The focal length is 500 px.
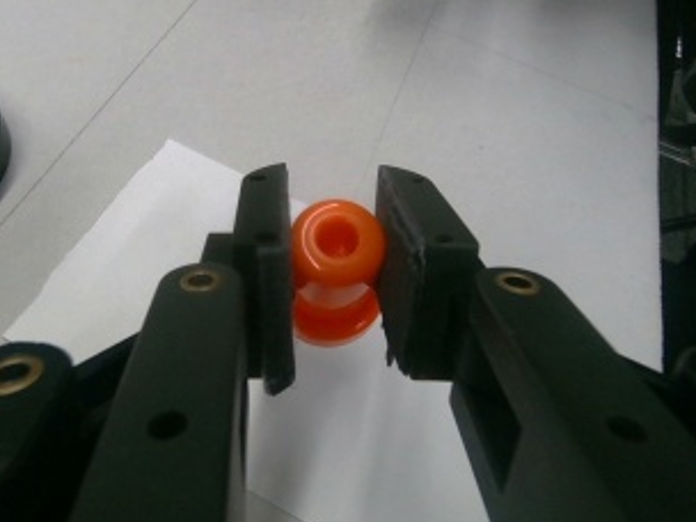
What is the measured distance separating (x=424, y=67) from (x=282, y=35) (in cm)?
6.0

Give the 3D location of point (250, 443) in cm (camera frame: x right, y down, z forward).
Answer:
(-2.4, 4.5, 12.0)

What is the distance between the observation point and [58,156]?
14.5 centimetres

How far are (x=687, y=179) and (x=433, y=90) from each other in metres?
1.515

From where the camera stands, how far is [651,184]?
0.204 metres

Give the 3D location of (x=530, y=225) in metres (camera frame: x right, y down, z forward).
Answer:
(0.062, -0.012, 0.177)

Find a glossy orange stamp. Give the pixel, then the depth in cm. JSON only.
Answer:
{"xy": [335, 266], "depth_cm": 9.6}

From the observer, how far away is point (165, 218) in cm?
14.4

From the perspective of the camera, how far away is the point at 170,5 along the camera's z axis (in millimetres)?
191

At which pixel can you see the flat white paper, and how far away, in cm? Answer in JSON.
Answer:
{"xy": [156, 257], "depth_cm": 13.7}

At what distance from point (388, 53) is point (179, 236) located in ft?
0.397

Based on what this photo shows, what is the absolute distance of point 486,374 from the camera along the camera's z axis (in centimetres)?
7.8

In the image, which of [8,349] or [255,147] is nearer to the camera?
[8,349]

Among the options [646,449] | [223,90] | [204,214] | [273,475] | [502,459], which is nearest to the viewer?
[646,449]

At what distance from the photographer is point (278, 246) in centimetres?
7.8

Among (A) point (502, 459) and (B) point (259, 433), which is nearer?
(A) point (502, 459)

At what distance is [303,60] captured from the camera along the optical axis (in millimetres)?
192

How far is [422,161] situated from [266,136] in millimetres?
56

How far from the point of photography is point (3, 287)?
12.2 cm
